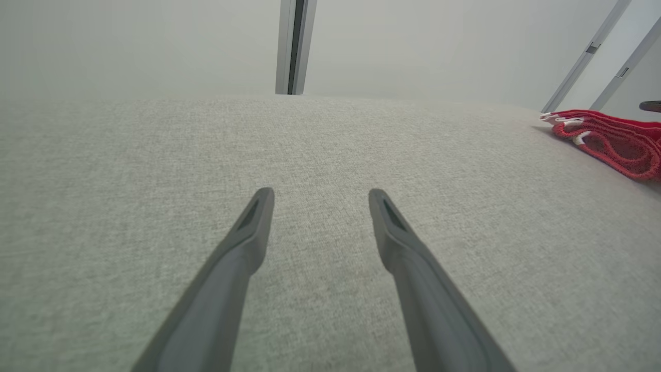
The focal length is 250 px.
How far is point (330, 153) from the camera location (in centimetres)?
19.0

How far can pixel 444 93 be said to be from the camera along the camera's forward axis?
0.749 metres

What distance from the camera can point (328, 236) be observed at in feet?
0.425

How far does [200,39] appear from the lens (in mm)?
456

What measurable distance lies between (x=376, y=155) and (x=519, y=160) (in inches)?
6.05

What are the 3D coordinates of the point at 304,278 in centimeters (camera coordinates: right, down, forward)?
(-1.1, 4.4, 11.0)

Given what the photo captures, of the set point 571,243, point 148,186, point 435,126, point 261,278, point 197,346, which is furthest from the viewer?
point 435,126

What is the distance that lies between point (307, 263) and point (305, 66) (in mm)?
542

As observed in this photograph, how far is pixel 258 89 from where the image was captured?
0.556m

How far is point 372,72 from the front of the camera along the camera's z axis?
631 mm

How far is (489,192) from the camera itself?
7.36 inches

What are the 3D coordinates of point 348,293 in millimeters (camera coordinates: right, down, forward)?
(8, 50, 109)

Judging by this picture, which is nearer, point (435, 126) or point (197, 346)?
point (197, 346)

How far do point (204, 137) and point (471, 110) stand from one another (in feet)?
1.137

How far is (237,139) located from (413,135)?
0.161 meters

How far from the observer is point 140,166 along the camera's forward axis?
14.5 centimetres

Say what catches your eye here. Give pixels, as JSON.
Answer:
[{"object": "garment", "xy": [614, 142]}]

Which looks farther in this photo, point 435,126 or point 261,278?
point 435,126
